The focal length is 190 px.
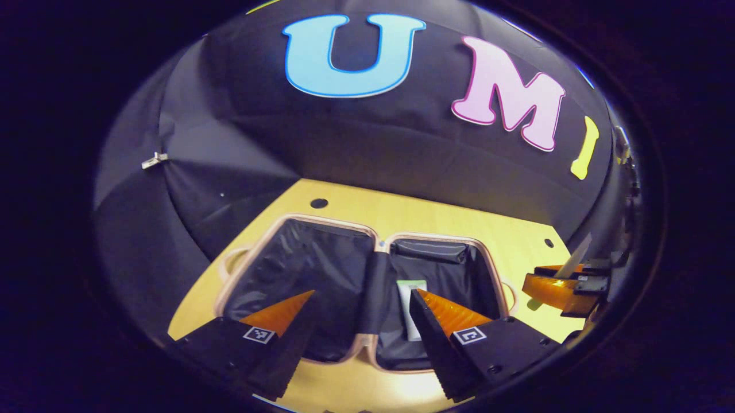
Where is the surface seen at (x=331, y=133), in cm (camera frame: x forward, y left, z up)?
(44.6, 9.3, 23.1)

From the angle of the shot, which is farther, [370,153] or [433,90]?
[370,153]

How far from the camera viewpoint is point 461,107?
31.5cm

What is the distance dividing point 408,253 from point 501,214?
0.465 metres

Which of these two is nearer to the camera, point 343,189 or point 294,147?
point 294,147

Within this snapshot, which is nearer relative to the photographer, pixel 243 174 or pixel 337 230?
pixel 337 230

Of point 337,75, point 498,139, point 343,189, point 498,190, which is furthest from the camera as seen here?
point 343,189

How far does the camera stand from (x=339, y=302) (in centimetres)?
25.2

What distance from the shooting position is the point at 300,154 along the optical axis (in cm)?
52.4

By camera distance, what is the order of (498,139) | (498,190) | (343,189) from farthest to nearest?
1. (343,189)
2. (498,190)
3. (498,139)

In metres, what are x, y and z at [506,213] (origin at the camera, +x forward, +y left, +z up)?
(0.538, -0.523, -0.013)

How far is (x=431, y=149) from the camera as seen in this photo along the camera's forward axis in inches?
16.95

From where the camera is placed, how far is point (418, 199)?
1.999 feet

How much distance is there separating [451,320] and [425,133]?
0.434 m

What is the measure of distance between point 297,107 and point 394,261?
48.3 cm

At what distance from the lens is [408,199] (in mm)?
613

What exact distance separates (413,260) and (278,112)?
547 millimetres

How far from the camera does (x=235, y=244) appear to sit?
1.242ft

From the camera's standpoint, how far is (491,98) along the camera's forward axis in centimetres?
27.2

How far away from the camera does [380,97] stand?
0.337 metres

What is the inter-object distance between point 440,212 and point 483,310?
1.261ft

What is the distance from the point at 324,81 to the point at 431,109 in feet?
0.825

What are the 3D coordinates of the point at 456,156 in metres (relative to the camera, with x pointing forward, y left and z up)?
(0.425, -0.239, 0.161)
